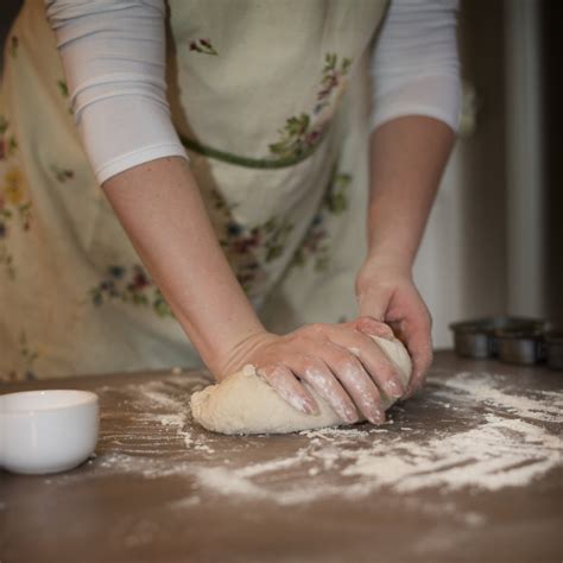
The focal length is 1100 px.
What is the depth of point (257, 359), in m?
1.07
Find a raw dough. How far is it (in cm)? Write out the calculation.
Position in the image: (272, 410)
Edges: (194, 417), (410, 374)
Apparent size = sqrt((410 - 194)**2 + (417 - 374)**2) = 220 px
Physical size ~ 21.0 cm
Distance = focal length * physical size / apparent size = 1100 * 21.0 / 220 = 105.0 cm
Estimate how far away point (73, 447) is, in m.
0.95
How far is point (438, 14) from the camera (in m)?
1.38
